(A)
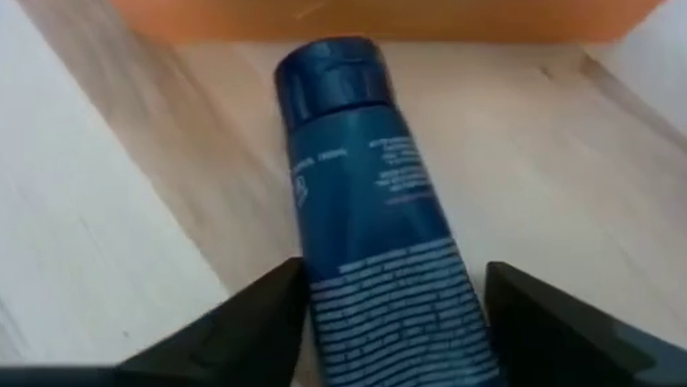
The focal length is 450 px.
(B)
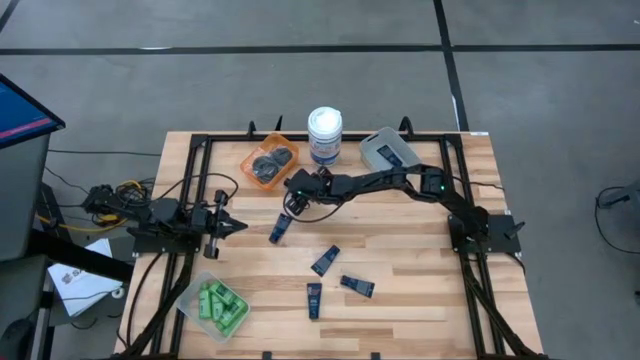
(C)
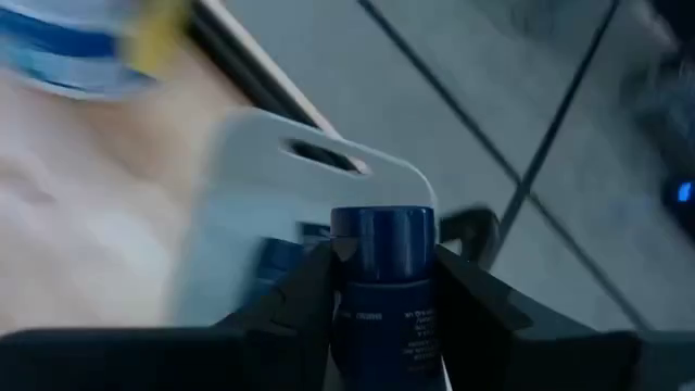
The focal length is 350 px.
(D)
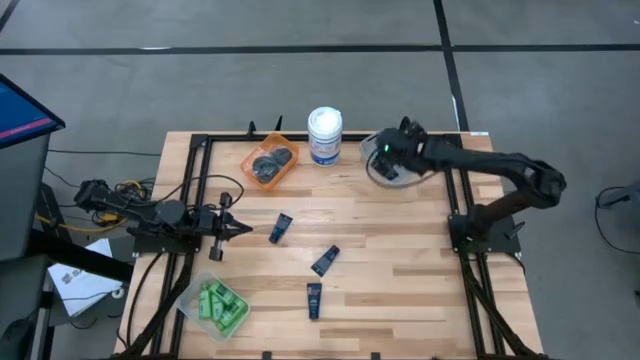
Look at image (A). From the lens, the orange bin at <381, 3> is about 12.6 centimetres away.
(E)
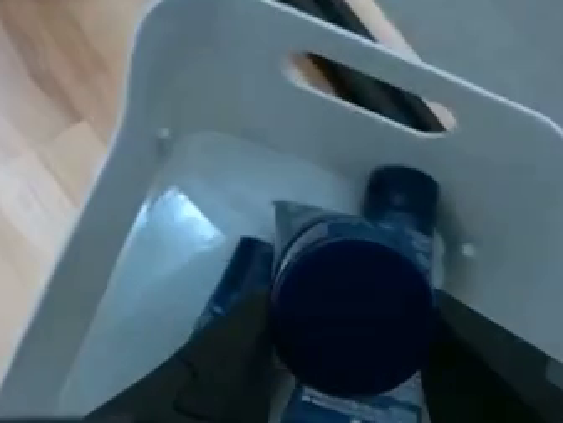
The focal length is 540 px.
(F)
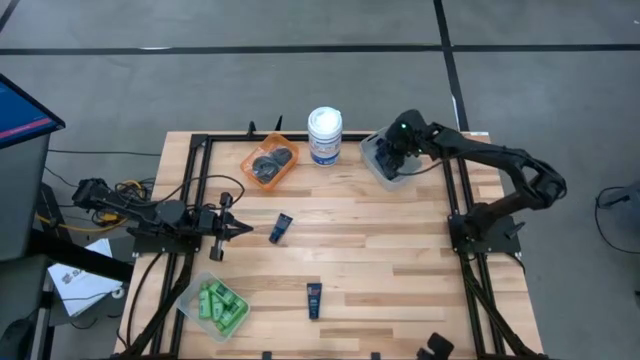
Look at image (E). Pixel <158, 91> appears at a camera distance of 17.3 centimetres.
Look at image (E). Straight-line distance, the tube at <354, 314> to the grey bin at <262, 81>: 11.7 centimetres.
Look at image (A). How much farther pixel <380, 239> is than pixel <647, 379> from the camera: 3.6 centimetres.
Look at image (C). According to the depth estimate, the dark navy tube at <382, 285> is 8.5 centimetres from the camera.
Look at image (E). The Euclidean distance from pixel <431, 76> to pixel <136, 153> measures 9.7 centimetres.
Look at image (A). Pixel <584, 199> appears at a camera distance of 12.3 centimetres.
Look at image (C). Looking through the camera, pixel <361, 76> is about 158.2 centimetres away.
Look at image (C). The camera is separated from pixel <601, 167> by 239.9 centimetres.
